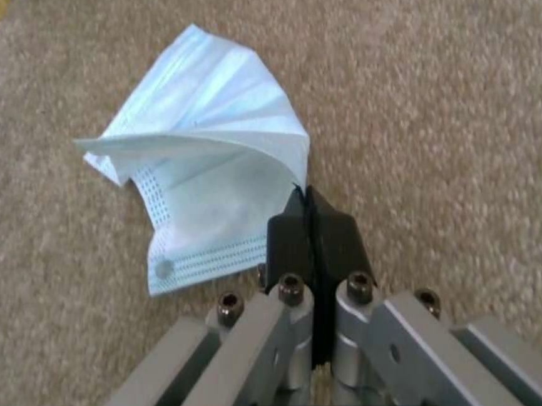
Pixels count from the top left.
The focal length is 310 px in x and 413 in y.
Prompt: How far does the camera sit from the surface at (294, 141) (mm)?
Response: 157 mm from the camera.

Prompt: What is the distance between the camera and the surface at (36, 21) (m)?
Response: That's 0.238 m.

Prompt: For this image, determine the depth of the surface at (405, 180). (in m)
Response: It's 0.155 m away.

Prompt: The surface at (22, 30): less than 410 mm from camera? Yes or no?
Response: Yes.

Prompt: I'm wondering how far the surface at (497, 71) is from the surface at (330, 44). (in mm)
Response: My estimate is 96 mm.

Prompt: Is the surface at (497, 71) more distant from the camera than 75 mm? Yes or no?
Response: Yes.

